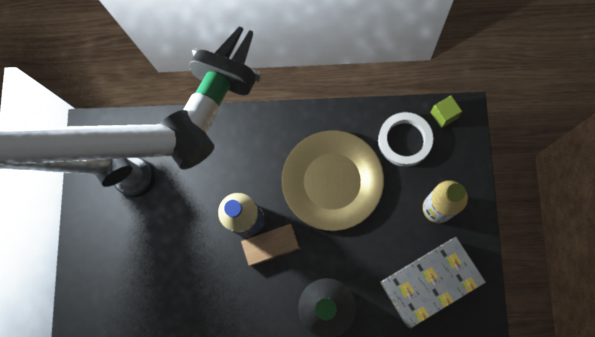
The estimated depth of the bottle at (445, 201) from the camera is 38.0 inches.
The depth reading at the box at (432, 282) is 40.3 inches.
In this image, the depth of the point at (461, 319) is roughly 42.0 inches.
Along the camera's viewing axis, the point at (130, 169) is 40.5 inches out.
